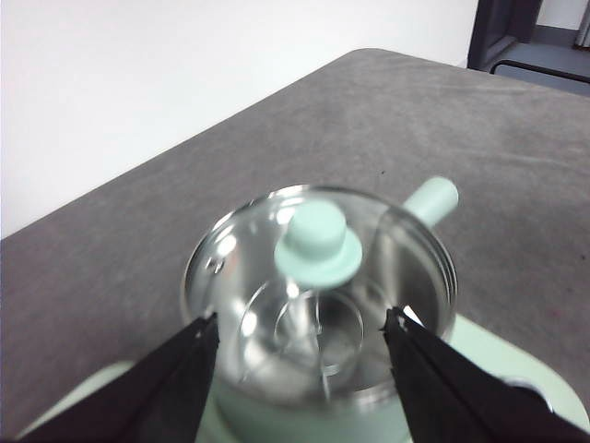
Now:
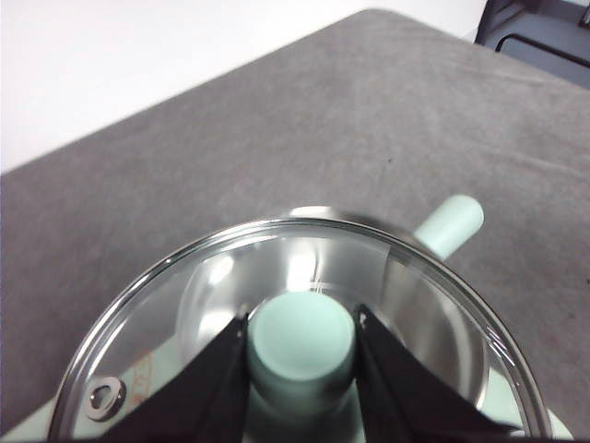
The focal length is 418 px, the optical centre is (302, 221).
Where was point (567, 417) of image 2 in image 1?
[573, 381]
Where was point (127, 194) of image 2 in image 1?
[147, 224]
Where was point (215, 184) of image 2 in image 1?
[224, 208]
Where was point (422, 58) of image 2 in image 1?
[407, 84]
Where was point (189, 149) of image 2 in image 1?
[200, 182]
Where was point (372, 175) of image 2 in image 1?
[368, 187]
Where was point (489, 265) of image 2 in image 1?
[485, 252]
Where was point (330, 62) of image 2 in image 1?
[323, 97]
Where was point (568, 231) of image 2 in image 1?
[559, 215]
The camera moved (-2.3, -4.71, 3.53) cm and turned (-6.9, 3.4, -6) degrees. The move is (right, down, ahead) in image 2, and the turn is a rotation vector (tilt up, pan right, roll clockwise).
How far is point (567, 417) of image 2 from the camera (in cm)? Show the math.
Same point in image 1: (573, 381)
Lens distortion: small
Corrected for the turn = (573, 381) rotated by (6.9, -3.4, 6) degrees = (515, 345)
Shift in y = 345 - 417 = -72 px
Pixels from centre = 345 - 221 = 124 px
Depth = (focal length × move down - pixels from centre × move ahead) / shift = (418 × (-4.71) - 124 × 3.53) / (-72) = (-1968.78 - 437.72) / (-72) = -2406.5 / (-72) = 33.4 cm
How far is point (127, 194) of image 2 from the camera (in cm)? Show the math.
Same point in image 1: (147, 224)
Lens distortion: small
Corrected for the turn = (147, 224) rotated by (6.9, -3.4, 6) degrees = (120, 155)
Shift in y = 155 - 194 = -39 px
Pixels from centre = 155 - 221 = -66 px
Depth = (focal length × move down - pixels from centre × move ahead) / shift = (418 × (-4.71) - (-66) × 3.53) / (-39) = (-1968.78 - (-232.98)) / (-39) = -1735.8 / (-39) = 44.5 cm
